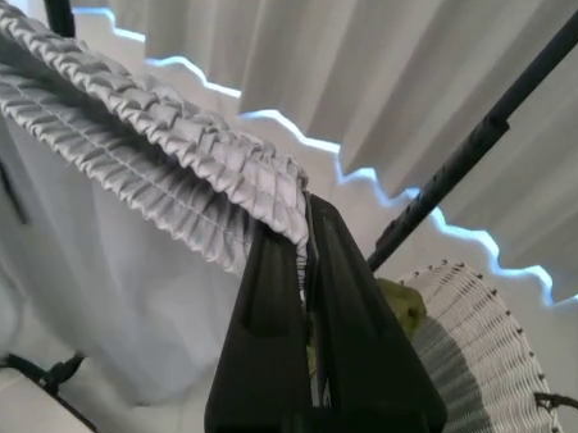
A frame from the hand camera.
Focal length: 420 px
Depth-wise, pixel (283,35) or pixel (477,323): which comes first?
Between pixel (283,35) and pixel (477,323), the one that comes first in depth is pixel (477,323).
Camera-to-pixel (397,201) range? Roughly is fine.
Seen from the camera, pixel (397,201) lies at a depth of 1.4 m.
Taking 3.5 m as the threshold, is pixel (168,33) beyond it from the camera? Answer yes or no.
no
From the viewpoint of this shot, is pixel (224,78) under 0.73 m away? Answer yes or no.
no
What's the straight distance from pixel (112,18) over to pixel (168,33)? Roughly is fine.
As the crow flies, pixel (112,18) to pixel (168,33) is 0.3 m.
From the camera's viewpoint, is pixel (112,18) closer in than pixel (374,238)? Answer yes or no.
no
